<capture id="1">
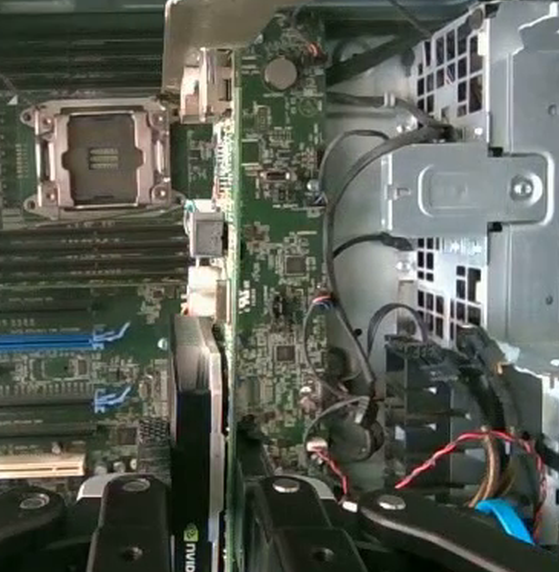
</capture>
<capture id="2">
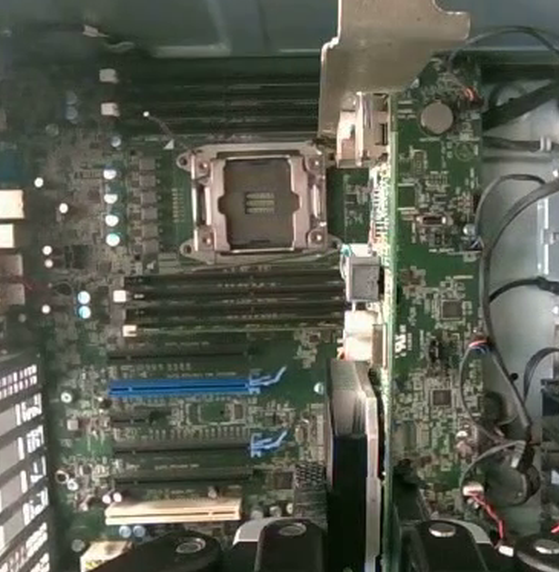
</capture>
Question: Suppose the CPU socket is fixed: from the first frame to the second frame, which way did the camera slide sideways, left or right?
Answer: left

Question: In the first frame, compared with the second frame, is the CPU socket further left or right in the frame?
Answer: left

